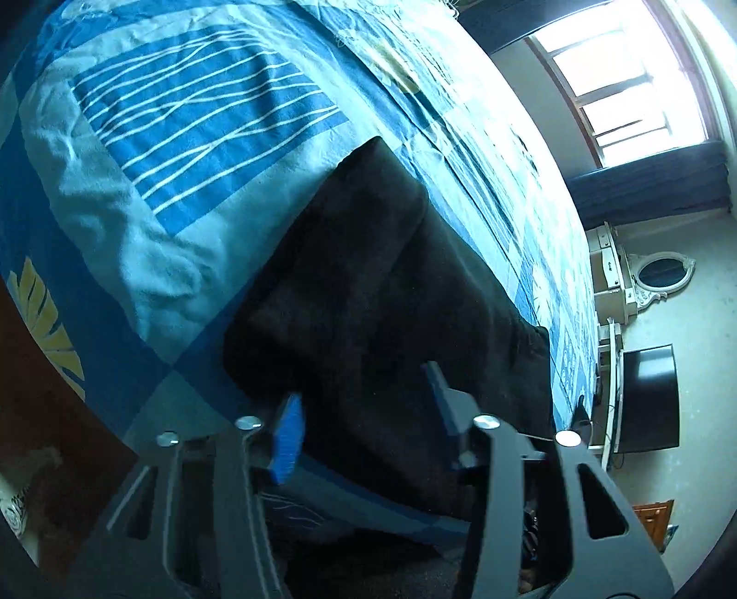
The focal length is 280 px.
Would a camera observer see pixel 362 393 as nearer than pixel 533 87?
Yes

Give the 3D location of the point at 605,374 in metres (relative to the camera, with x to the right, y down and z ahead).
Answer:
(1.862, 0.601, 1.580)

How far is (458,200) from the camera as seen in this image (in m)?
0.27

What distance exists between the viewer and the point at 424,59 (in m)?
0.34

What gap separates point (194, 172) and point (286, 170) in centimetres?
5.4

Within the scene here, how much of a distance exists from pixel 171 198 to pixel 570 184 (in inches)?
129.98

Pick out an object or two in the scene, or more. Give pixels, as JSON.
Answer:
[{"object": "window", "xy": [631, 88]}]

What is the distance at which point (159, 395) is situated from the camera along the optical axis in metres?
0.10

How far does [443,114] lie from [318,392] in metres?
0.37

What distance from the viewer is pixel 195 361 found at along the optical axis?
104 mm

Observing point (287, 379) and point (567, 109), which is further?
point (567, 109)

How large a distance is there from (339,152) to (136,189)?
0.13 metres

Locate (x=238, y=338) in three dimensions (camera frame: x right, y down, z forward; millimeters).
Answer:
(-50, 16, 101)

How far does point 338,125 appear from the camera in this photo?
7.07 inches

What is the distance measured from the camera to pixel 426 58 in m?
0.35

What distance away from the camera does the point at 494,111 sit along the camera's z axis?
525mm

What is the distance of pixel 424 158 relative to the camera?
246 mm

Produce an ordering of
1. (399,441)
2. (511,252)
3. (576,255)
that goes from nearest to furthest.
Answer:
(399,441) < (511,252) < (576,255)
